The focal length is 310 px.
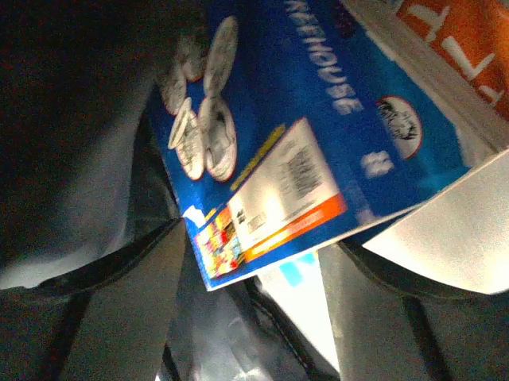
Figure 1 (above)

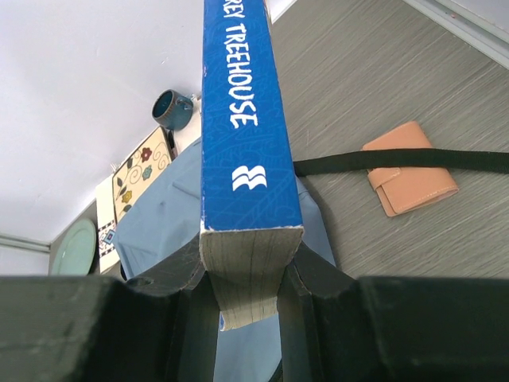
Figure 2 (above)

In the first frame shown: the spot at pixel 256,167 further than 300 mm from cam No
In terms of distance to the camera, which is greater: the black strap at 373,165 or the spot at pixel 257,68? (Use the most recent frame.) black strap at 373,165
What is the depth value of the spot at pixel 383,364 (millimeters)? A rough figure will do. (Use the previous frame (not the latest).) 76
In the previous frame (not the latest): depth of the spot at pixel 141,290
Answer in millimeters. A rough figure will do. 93
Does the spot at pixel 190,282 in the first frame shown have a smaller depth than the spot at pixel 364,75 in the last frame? Yes
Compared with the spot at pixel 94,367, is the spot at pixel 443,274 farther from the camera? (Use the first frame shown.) Yes
